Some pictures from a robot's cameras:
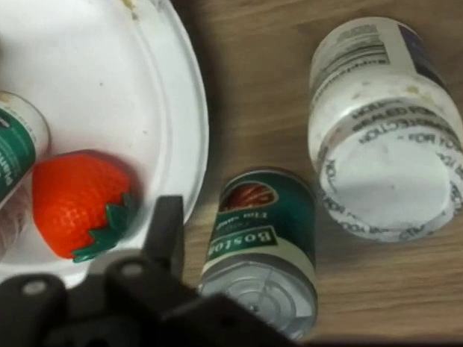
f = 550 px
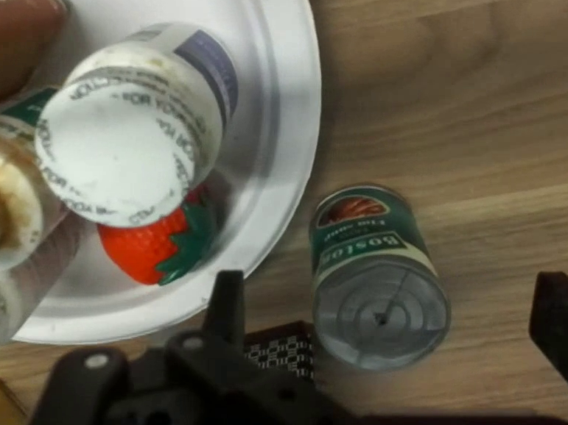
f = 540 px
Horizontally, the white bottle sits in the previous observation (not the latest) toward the right.
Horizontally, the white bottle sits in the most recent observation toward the left.
